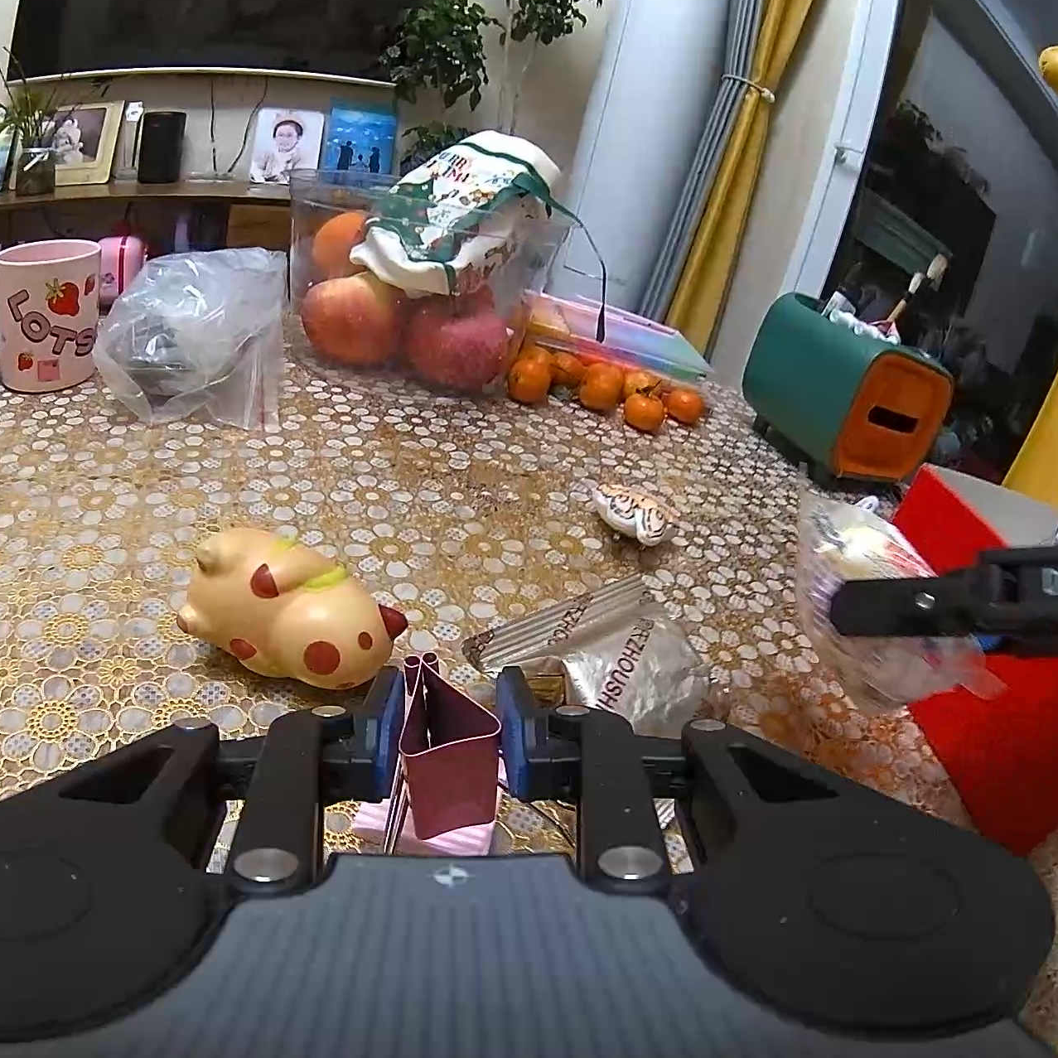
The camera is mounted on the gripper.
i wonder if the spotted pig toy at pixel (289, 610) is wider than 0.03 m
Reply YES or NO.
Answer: YES
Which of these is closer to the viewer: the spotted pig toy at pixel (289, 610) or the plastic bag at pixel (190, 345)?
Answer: spotted pig toy
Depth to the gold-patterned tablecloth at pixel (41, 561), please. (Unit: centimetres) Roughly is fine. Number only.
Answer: 24
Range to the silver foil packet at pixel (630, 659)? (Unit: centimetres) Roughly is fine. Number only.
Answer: 21
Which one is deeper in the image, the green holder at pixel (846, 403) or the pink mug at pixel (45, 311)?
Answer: green holder
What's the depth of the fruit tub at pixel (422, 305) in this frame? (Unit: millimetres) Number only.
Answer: 437
